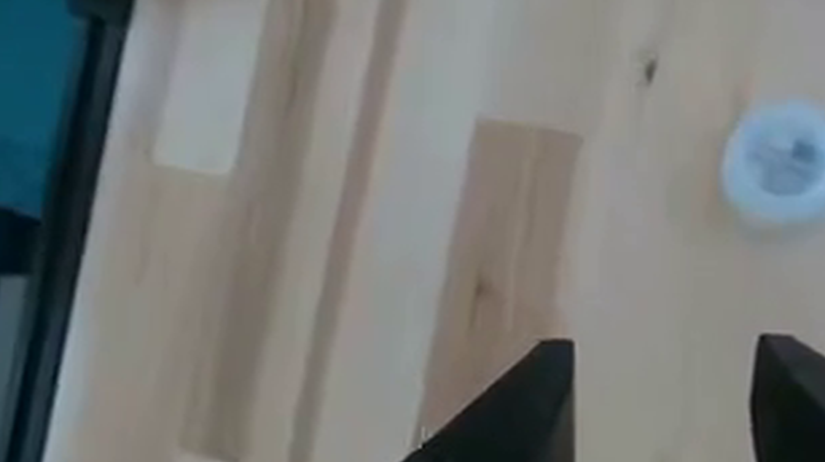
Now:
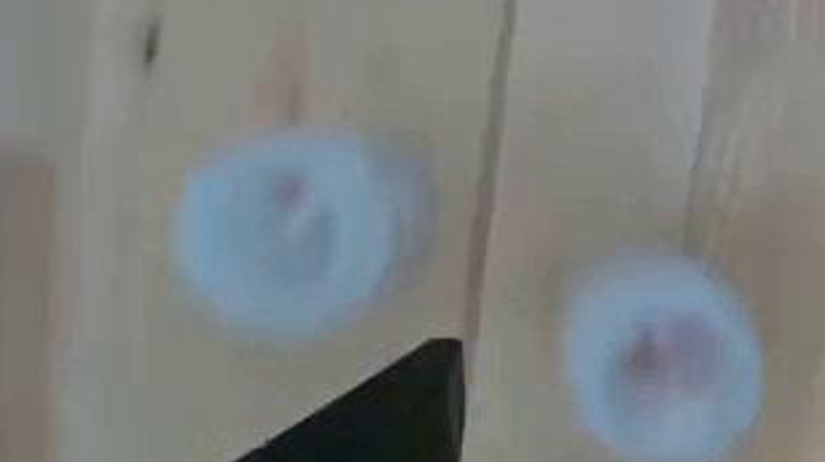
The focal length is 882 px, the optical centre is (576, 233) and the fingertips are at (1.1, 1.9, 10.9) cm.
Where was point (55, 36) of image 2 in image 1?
[590, 63]
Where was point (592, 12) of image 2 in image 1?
out of view
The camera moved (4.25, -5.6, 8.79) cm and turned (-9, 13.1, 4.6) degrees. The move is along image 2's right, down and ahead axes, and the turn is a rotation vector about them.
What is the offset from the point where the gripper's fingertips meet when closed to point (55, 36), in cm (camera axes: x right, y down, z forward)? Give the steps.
Match in image 1: (590, 63)
Lens distortion: small
Corrected for the turn = (590, 63) rotated by (9, -13.1, -4.6) degrees = (360, -85)
Shift in x = 360 - 55 = 305 px
Pixels from centre = 360 - 576 = -216 px
Depth = (focal length * move right - pixels from centre * move ahead) / shift = (882 * 4.25 - (-216) * 8.79) / 305 = (3748.5 - (-1898.64)) / 305 = 5647.14 / 305 = 18.5 cm
Right of the camera ~ -11.1 cm
Down from the camera ~ -4.2 cm
From the fingertips = (right, down, depth) - fingertips = (-11.1, -4.2, 18.5) - (1.1, 1.9, 10.9) = (-12.2, -6.1, 7.6) cm
Between the fingers? no
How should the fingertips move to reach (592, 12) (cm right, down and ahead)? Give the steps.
Match in image 1: out of view, so can't triangulate
Estimated depth ~ 18.6 cm
Right of the camera = (x - centre x) * depth / focal length = (592 - 576) * 18.6 / 882 = 0.3 cm
Down from the camera = (y - centre y) * depth / focal length = (12 - 233) * 18.6 / 882 = -4.7 cm
From the fingertips = (right, down, depth) - fingertips = (0.3, -4.7, 18.6) - (1.1, 1.9, 10.9) = (-0.8, -6.6, 7.7) cm
Between the fingers? no
